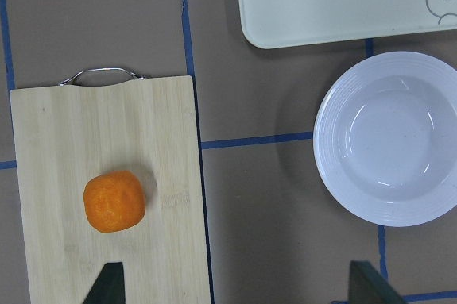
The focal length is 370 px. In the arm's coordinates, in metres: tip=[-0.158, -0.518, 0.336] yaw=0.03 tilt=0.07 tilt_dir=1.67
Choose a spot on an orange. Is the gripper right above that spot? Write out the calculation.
Orange: pixel (113, 202)
Going straight down, the gripper lands at: (215, 172)
Gap right in the picture ~ -0.122 m
Gap up in the picture ~ -0.025 m
Picture right, in the arm's axes = (cos(yaw), sin(yaw)) = (cos(0.03), sin(0.03)) = (1.000, 0.030)
Picture up, in the arm's axes = (-sin(yaw), cos(yaw)) = (-0.030, 1.000)
Move = gap right * picture right + gap up * picture up = -0.122 * (1.000, 0.030) + (-0.025) * (-0.030, 1.000) = (-0.121, -0.029) m
Target = tip + move = (-0.158, -0.518) + (-0.121, -0.029) = (-0.279, -0.547) m
Length of the move = sqrt((-0.121)**2 + (-0.029)**2) = 0.124 m
Lined up (within 0.02 m)? 0.124 >= 0.02, so no
